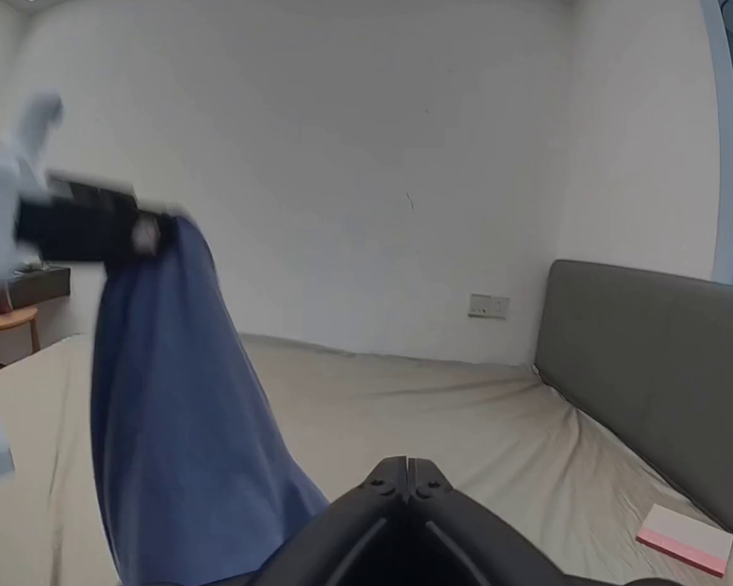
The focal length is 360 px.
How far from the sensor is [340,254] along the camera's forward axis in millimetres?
1450

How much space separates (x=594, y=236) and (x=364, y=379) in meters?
1.02

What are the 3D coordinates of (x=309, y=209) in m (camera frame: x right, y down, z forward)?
(-0.230, -0.333, 1.422)

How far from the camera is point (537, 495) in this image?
24.23 inches

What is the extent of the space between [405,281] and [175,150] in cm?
115.6

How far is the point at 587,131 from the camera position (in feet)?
4.05

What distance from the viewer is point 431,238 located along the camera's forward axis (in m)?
1.45

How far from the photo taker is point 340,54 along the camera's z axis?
1331 mm

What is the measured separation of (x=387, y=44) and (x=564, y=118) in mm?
858

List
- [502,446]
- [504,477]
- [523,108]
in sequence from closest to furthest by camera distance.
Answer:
1. [504,477]
2. [502,446]
3. [523,108]

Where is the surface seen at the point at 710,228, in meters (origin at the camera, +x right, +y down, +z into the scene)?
(0.882, -0.186, 0.639)

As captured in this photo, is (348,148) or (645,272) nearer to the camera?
(645,272)

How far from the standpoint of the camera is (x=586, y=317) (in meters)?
1.11

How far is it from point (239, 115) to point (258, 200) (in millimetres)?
386

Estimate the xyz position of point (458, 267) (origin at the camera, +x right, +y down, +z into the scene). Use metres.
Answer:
(0.381, -0.107, 1.463)

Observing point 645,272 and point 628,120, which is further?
point 628,120

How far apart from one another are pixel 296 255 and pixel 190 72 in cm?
99.7

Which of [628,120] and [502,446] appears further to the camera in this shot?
[628,120]

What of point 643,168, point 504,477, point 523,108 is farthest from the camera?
point 523,108

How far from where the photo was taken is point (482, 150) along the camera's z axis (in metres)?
1.39

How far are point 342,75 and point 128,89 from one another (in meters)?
1.04

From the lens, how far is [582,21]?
3.900ft

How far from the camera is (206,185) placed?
55.13 inches
